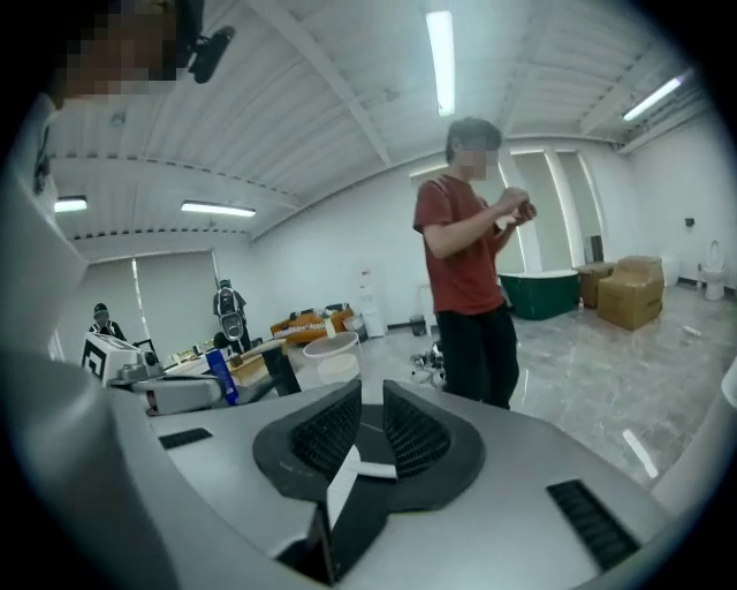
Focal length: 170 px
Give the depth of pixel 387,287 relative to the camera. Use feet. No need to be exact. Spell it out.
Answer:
Ten feet.
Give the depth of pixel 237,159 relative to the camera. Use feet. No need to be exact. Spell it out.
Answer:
Five feet.
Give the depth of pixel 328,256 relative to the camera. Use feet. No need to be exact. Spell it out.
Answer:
Eleven feet.
